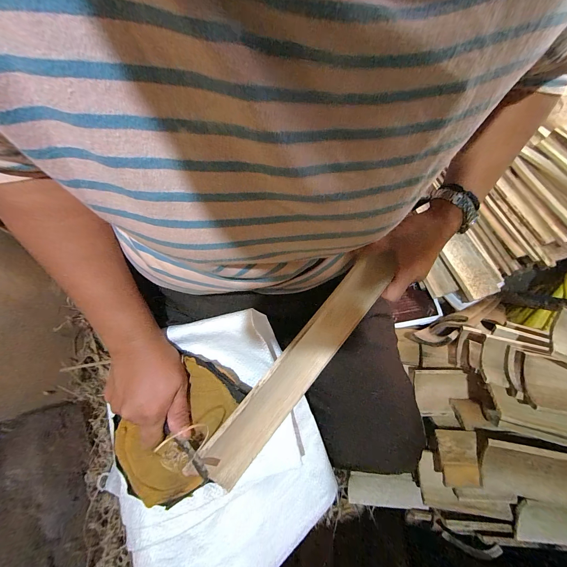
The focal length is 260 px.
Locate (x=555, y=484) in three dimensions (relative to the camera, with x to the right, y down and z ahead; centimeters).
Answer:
(35.5, 26.1, 33.2)

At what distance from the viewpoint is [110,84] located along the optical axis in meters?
0.12

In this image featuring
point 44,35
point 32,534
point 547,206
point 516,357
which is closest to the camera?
point 44,35

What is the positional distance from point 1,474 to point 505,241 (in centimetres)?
106.3

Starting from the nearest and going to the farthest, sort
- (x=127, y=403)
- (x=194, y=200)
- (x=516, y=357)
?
(x=194, y=200) < (x=127, y=403) < (x=516, y=357)

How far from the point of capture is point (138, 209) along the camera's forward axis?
17.1 centimetres

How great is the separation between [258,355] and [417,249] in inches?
9.45

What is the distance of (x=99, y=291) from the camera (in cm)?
27.8

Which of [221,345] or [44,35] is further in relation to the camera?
[221,345]

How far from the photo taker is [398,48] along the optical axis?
128 millimetres

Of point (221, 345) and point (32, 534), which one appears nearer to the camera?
point (221, 345)

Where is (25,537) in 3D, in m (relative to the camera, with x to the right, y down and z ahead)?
(-0.414, 0.407, 0.433)

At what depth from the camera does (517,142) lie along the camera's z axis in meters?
0.29

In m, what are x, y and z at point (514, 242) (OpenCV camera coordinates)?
(0.513, -0.093, 0.568)

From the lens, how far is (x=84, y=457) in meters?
0.55

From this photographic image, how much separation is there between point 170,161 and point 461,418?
0.51m

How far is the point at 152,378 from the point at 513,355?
46.6cm

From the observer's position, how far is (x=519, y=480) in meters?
0.35

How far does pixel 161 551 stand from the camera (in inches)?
11.18

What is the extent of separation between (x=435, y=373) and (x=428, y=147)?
15.70 inches

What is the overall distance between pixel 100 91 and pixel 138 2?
0.131 ft

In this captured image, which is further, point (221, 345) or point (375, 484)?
point (375, 484)

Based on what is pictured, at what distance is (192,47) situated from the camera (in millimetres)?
112
